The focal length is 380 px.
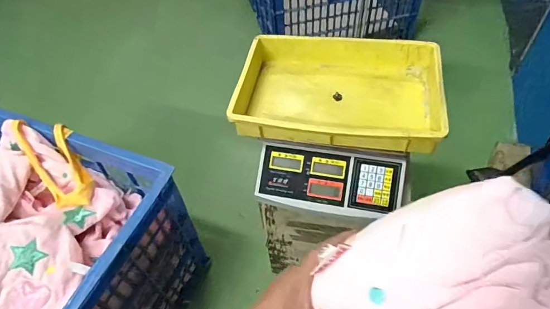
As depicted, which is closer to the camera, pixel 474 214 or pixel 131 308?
pixel 474 214

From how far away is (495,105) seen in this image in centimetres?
140.6

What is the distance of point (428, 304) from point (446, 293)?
1.8 centimetres

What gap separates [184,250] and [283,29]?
0.946 m

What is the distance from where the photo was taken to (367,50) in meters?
0.771

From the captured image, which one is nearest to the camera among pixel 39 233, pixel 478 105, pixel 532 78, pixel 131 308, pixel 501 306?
pixel 501 306

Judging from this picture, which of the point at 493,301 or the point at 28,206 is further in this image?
the point at 28,206

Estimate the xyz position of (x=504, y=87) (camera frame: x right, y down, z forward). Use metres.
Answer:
(0.843, -0.245, 1.378)

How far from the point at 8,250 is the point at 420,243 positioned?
715 millimetres

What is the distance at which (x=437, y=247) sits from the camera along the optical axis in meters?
0.320

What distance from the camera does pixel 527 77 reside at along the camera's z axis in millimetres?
1313

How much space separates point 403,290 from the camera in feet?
1.055

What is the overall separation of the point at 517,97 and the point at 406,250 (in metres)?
1.308

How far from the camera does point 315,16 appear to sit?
1.458m

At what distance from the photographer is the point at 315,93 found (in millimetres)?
741

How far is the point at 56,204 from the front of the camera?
81.6cm

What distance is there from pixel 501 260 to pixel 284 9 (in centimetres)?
129.2

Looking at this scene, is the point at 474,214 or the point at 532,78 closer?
the point at 474,214

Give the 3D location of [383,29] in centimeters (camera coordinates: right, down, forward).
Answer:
(45.7, -52.8, 158.2)

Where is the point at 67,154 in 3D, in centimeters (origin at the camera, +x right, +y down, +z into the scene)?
(-46.6, -0.1, 84.4)

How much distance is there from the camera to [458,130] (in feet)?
4.969

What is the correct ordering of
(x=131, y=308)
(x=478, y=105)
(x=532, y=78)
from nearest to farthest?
(x=131, y=308)
(x=532, y=78)
(x=478, y=105)

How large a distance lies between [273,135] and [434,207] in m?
0.369
